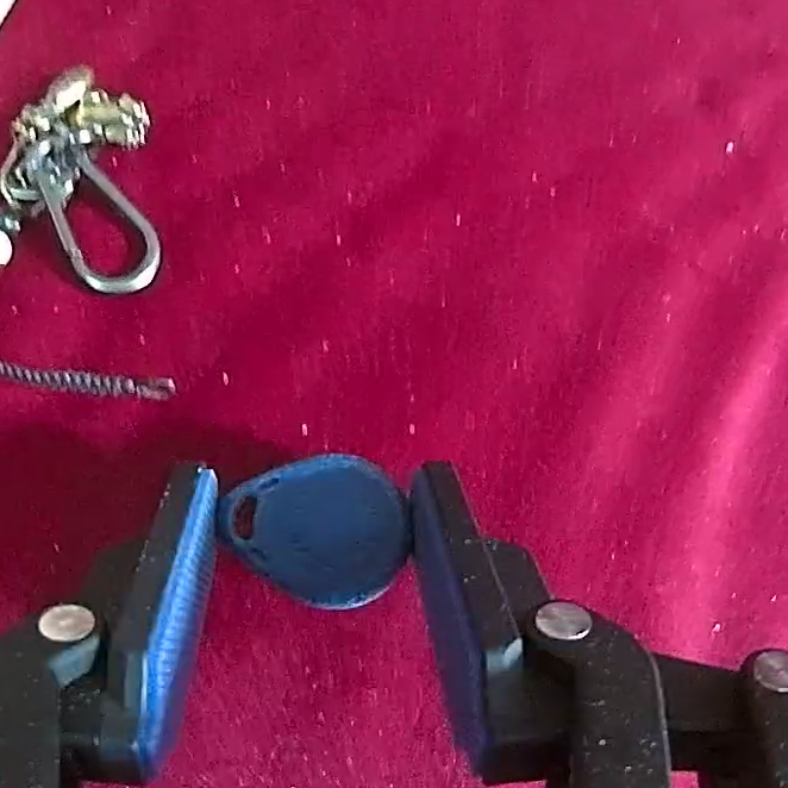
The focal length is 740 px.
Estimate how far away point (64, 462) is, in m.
0.15
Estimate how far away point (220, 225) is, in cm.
17.3
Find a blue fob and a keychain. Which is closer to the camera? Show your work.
Blue fob: pixel (324, 530), depth ≈ 11.2 cm
Keychain: pixel (80, 197), depth ≈ 17.5 cm
Comparison: 11.2 < 17.5
Closer to the camera: blue fob
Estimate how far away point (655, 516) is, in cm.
14.7
